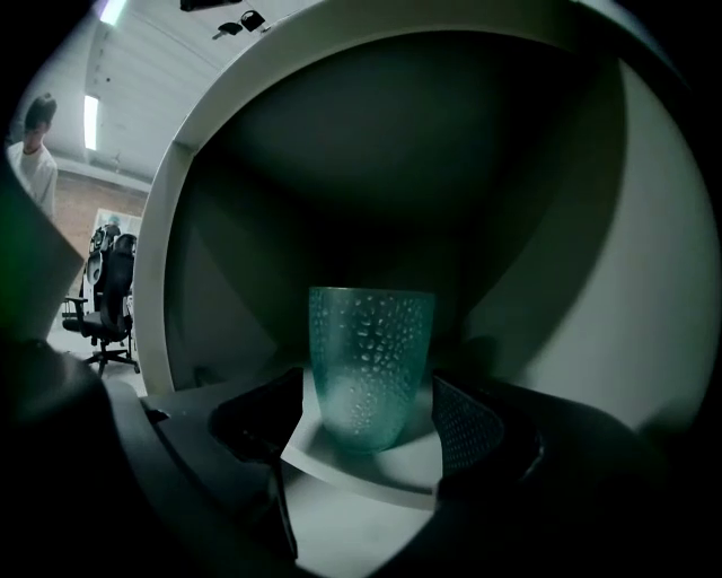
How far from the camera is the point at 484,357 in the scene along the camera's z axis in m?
0.171

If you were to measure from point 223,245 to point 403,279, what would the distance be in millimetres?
343

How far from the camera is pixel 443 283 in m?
0.357

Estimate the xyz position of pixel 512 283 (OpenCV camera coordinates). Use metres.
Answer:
(0.139, -0.003, 0.127)

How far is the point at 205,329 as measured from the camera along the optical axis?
0.127 meters

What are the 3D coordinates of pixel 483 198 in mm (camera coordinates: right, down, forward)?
(168, -123, 190)

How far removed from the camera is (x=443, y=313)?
354mm

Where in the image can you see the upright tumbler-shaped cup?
(370, 364)

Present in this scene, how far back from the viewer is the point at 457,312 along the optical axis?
0.337 m

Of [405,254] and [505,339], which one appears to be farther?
[405,254]

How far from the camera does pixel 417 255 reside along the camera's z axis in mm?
380

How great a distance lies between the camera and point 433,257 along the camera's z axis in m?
0.367

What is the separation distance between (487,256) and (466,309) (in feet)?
0.393

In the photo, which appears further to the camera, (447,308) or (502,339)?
(447,308)

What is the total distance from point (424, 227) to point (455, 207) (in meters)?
0.095

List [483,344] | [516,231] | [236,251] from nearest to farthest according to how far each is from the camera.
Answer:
[516,231]
[236,251]
[483,344]

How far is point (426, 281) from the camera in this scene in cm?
37.1

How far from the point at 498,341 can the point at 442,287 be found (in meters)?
0.225

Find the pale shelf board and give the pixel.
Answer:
(343, 472)
